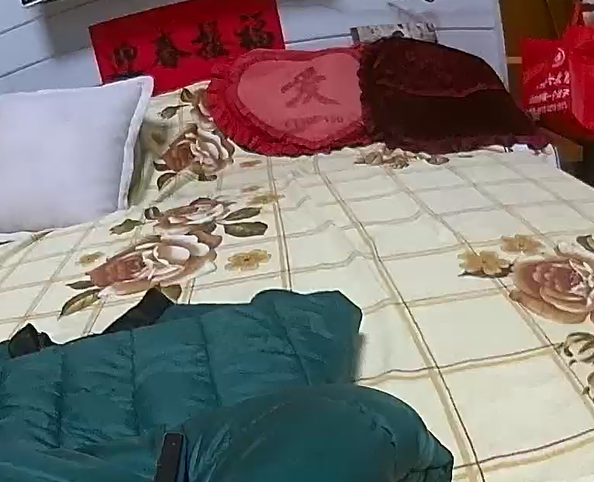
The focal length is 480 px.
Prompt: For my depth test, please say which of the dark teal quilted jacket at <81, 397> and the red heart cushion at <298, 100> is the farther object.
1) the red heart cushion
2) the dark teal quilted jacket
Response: 1)

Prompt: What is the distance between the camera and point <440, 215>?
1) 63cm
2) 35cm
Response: 1)

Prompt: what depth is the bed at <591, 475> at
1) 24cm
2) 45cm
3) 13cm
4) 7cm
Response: 1)

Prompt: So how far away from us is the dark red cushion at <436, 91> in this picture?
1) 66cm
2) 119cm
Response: 2)

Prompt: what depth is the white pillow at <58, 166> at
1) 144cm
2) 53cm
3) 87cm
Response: 3)

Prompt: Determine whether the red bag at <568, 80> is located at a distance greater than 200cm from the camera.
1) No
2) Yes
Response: 1)

